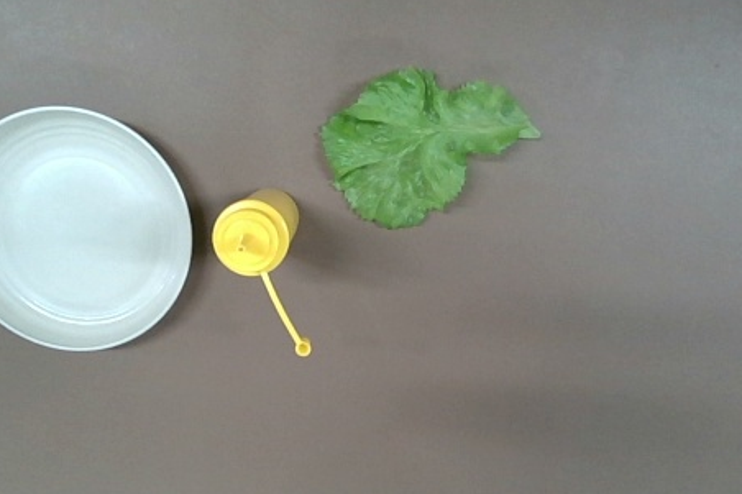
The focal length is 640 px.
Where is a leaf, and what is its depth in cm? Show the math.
Position in the image: (398, 148)
Endpoints: (343, 194), (488, 83)
Apparent size = √((488 − 343)² + (194 − 83)²) = 183 px
Real size ≈ 14.3 cm
Depth = focal length × real size / apparent size = 640 × 14.3 / 183 = 50.0 cm
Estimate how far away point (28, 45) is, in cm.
49.7
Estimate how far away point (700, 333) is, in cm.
55.4
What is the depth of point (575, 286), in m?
0.544
